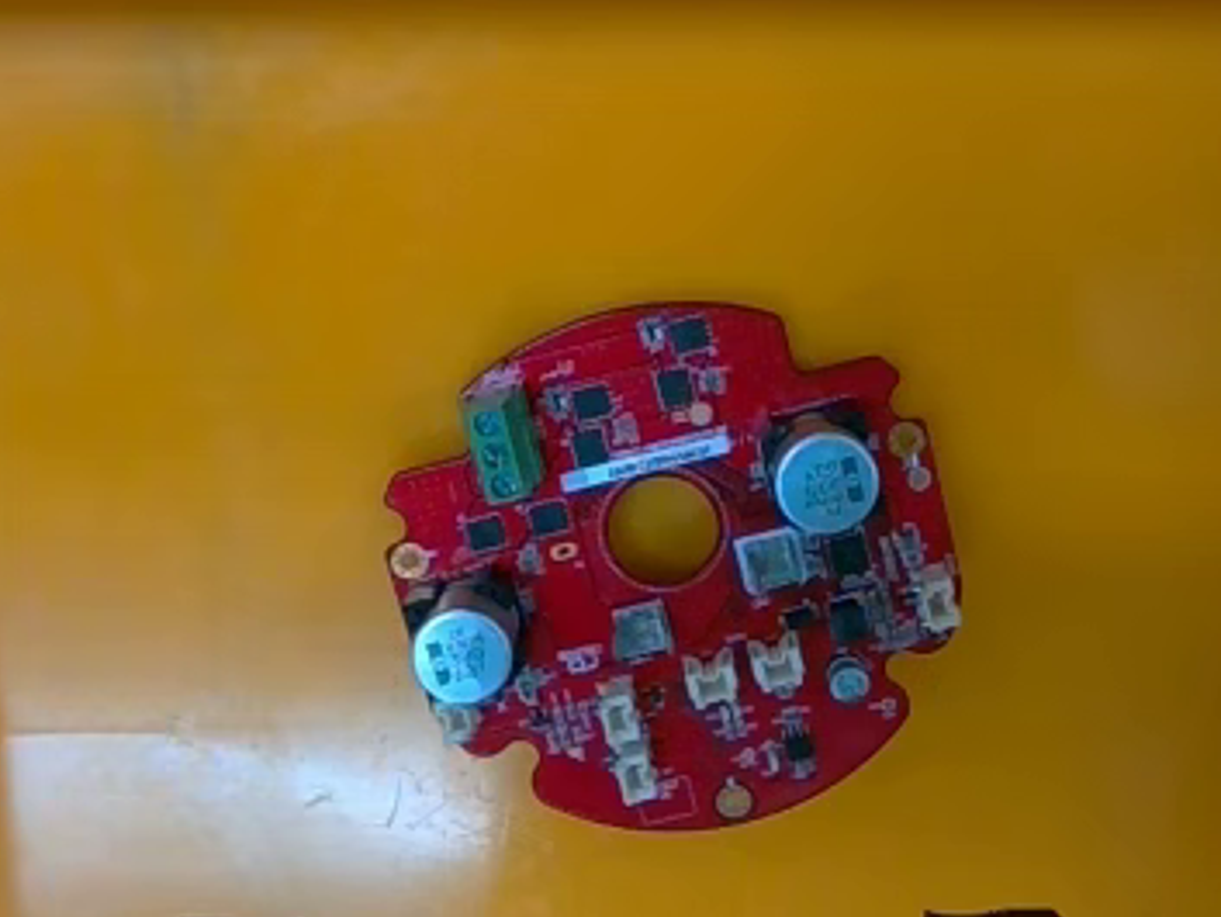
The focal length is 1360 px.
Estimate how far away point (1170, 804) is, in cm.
25.2
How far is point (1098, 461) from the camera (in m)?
0.230
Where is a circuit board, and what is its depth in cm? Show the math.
Location: (835, 538)
Opposite edges: (408, 632), (943, 503)
Size in pixels = √((943 − 408)² + (632 − 503)²) = 550 px
Actual size ≈ 8.9 cm
Depth = focal length × actual size / size in pixels = 1360 × 8.9 / 550 = 22.0 cm
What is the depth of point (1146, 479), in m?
0.231
